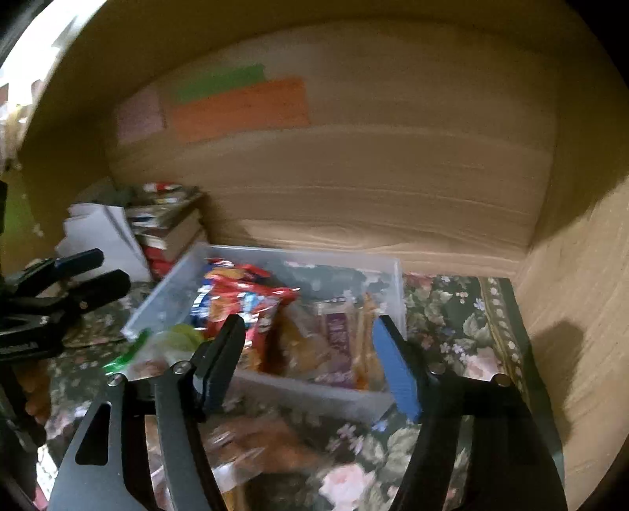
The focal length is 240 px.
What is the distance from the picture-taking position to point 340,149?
26.0cm

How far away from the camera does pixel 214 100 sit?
0.831 feet

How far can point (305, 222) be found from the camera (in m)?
0.34

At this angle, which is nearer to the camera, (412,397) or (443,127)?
(412,397)

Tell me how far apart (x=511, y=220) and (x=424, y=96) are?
19.0 cm

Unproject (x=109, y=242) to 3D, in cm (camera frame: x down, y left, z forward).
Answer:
(-3.0, 31.5, 29.2)

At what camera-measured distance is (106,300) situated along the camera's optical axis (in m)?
0.11

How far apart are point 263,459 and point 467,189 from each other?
32.8cm

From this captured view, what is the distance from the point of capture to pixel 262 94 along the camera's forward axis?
0.24 meters

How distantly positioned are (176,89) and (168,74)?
3.4 cm

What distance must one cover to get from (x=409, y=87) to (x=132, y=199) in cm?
50.5

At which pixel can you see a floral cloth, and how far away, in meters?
(464, 326), 0.241 meters

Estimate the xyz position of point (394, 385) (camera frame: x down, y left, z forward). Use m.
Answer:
(0.048, -0.033, 0.081)

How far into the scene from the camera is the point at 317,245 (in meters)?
0.35

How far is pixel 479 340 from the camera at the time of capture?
22.0cm

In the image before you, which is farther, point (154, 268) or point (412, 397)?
point (154, 268)

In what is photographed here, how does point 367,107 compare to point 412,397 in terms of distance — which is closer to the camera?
point 412,397

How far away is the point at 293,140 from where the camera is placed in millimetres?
267
